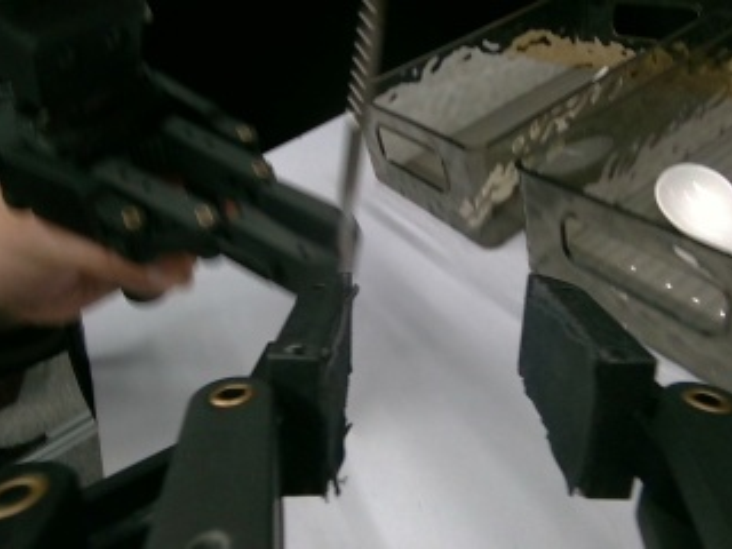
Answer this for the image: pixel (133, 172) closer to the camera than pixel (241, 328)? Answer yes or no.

yes

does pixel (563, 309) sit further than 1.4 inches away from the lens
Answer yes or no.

yes

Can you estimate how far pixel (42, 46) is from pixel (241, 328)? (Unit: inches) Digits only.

8.5

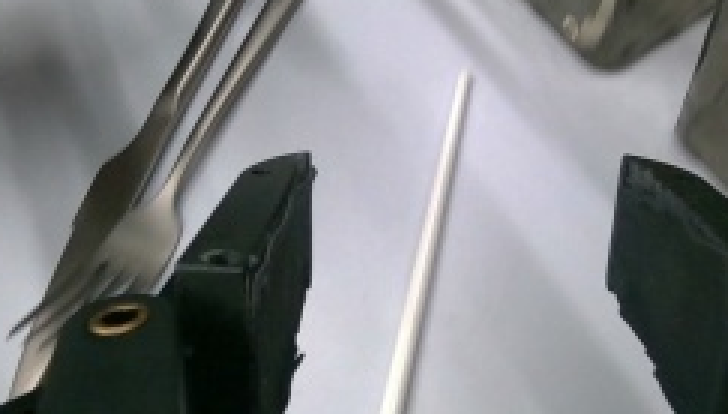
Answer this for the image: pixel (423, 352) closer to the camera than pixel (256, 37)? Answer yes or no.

yes

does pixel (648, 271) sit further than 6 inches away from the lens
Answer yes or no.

no

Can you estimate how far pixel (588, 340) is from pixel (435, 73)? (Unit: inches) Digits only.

4.3

